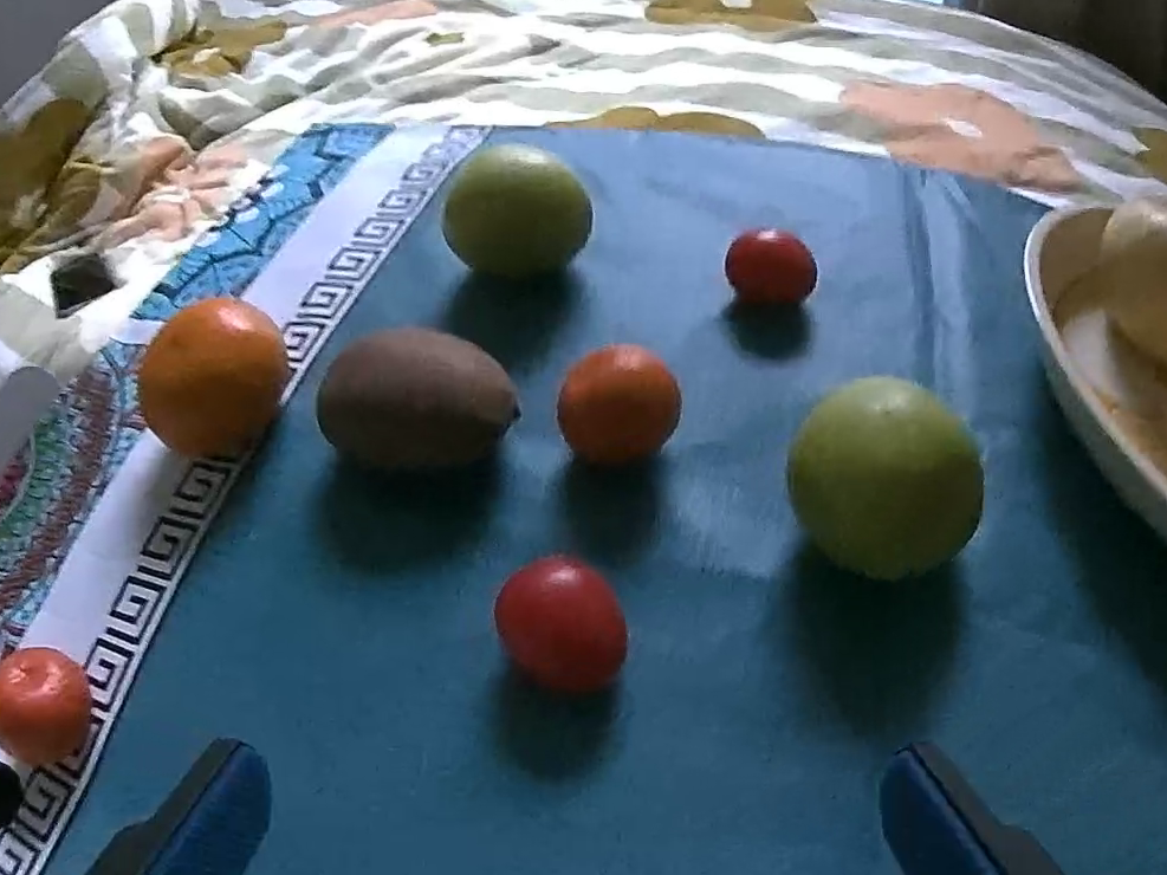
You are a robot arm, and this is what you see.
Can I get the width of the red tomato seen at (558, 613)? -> Approx. 2.9 cm
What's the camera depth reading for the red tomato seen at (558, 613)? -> Approx. 17.0 cm
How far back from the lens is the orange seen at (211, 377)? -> Approx. 21.4 cm
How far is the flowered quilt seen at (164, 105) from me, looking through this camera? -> Approx. 79.5 cm
